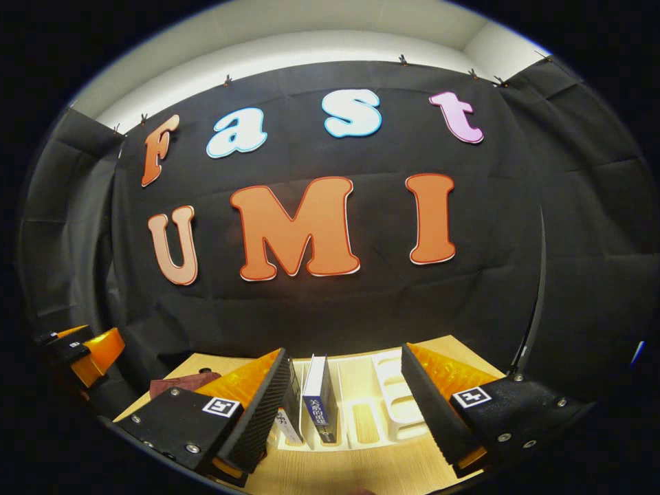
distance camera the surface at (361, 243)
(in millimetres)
About 634 millimetres
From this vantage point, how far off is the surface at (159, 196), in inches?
About 23.7 inches
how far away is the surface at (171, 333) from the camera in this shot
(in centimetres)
About 65.9 centimetres
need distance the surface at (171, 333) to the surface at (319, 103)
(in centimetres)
About 111.3 centimetres
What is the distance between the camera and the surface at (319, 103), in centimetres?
About 58.9 centimetres
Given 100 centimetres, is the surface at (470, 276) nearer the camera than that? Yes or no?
Yes
